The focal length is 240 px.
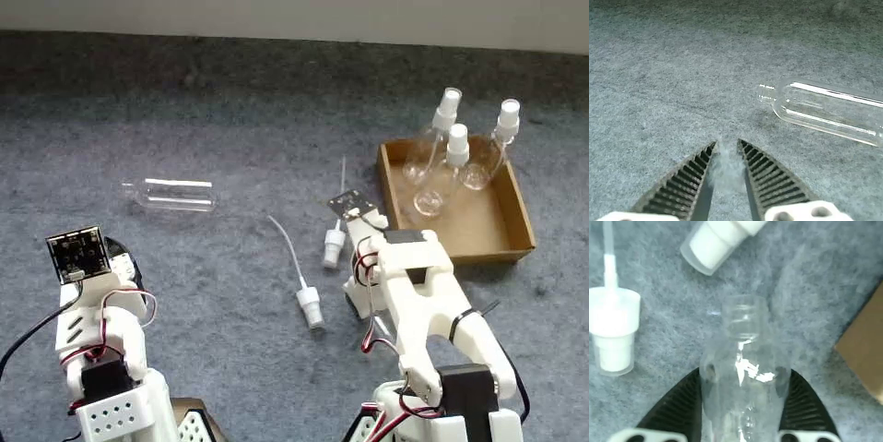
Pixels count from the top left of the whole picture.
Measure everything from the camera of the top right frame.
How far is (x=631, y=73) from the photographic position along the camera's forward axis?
28.4 cm

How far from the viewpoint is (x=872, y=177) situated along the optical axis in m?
0.192

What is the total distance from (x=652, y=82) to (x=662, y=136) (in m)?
0.077

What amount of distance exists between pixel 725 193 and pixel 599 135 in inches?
5.45

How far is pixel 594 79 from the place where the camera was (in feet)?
0.923

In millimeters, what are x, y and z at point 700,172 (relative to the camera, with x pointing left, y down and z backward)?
(16, 29, -110)

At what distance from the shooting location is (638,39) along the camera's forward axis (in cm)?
32.4

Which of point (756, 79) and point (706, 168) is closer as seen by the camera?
point (706, 168)

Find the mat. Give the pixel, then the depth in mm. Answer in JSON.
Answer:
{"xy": [643, 61], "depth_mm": 295}

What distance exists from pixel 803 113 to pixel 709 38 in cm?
16.4

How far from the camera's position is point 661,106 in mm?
250

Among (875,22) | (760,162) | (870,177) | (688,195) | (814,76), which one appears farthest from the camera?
(875,22)

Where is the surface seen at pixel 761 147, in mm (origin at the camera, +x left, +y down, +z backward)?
(-23, 33, -214)

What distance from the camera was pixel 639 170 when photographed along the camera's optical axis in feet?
0.681

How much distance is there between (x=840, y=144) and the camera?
21.2 centimetres

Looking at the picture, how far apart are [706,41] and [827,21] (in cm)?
16.7

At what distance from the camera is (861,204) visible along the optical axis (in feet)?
0.592

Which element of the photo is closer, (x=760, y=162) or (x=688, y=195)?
(x=688, y=195)
